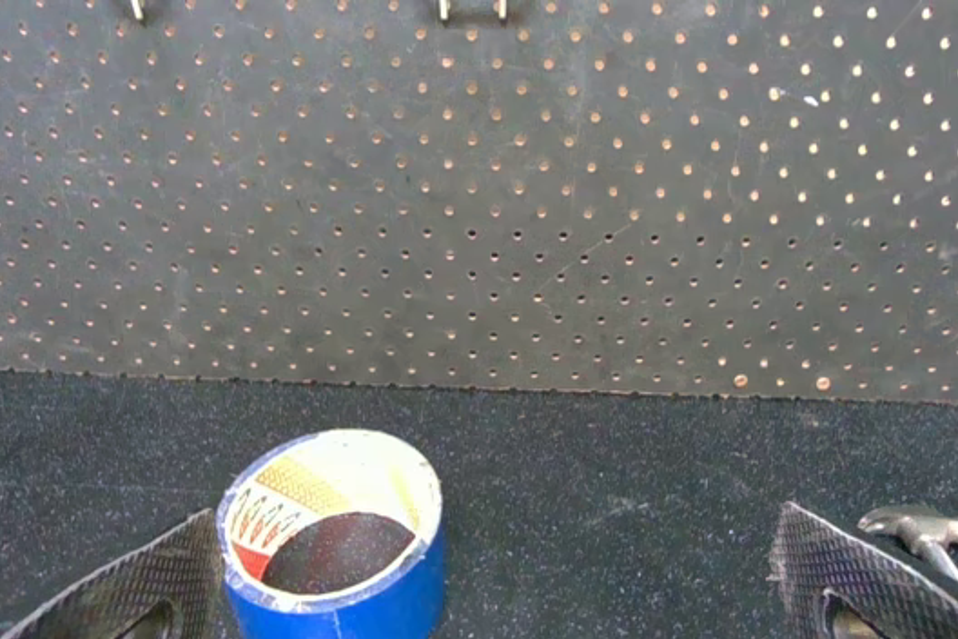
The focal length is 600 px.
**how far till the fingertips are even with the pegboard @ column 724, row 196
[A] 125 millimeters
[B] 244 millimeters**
B

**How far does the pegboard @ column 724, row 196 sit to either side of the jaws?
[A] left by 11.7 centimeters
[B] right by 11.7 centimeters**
B

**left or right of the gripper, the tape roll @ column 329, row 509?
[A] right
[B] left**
B

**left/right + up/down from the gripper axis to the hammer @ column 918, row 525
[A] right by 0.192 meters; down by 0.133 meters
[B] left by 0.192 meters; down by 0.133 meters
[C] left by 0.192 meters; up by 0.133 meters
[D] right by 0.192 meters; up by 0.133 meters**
A

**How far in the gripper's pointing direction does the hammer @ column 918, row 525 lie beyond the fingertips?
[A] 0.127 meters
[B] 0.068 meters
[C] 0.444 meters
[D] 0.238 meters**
A

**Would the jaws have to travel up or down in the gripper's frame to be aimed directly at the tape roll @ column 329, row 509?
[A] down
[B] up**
A

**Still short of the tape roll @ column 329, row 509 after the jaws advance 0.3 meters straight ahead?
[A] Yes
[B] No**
B

